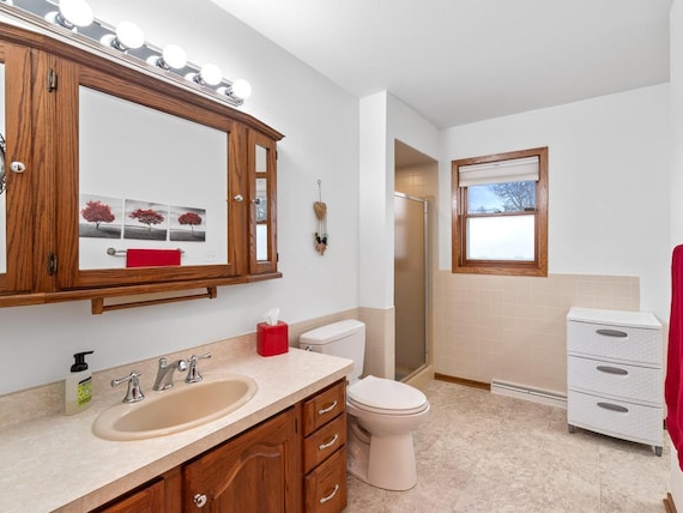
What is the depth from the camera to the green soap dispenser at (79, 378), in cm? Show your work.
Edge pixels: (79, 351), (77, 412)
Actual size across the view ≈ 20.5 cm
Apparent size = √((79 − 77)² + (412 − 351)²) = 61 px
Focal length ≈ 340 px
Distance = focal length × actual size ÷ apparent size = 340 × 20.5 ÷ 61 = 114.3 cm
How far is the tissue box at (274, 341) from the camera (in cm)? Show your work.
Edge pixels: (264, 321), (264, 357)
Actual size across the view ≈ 18.3 cm
Apparent size = 357 − 321 = 36 px
Distance = focal length × actual size ÷ apparent size = 340 × 18.3 ÷ 36 = 172.8 cm
